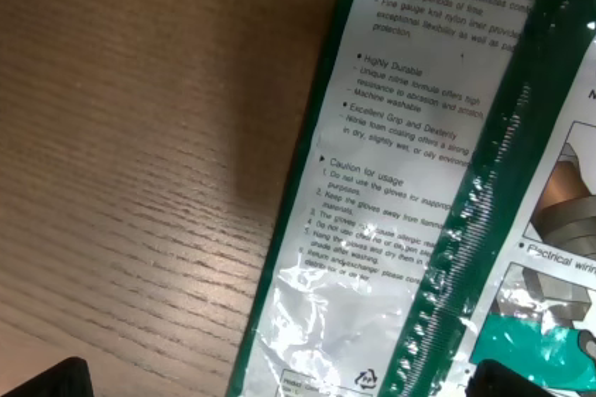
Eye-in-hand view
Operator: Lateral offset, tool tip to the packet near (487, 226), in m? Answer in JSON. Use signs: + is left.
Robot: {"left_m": -0.072}
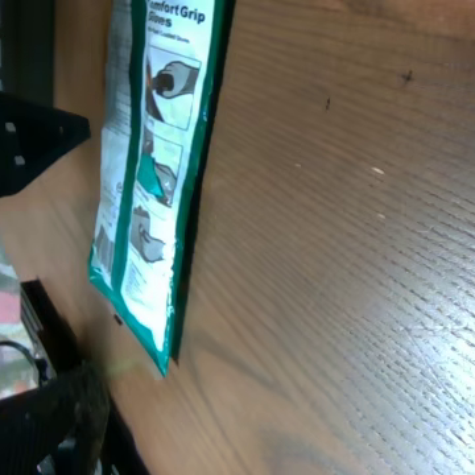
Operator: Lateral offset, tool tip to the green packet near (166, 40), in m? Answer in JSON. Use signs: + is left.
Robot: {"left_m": 0.074}
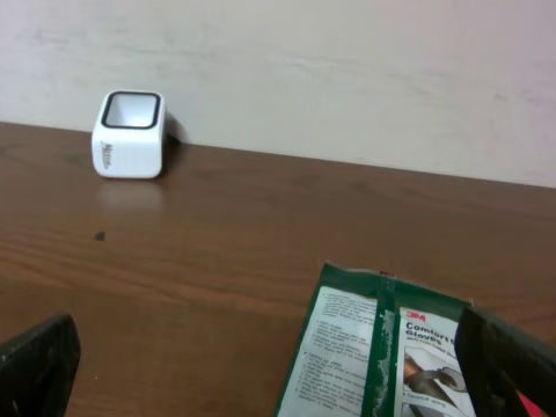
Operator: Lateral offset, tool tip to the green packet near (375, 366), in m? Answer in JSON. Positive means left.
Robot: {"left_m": -0.081}
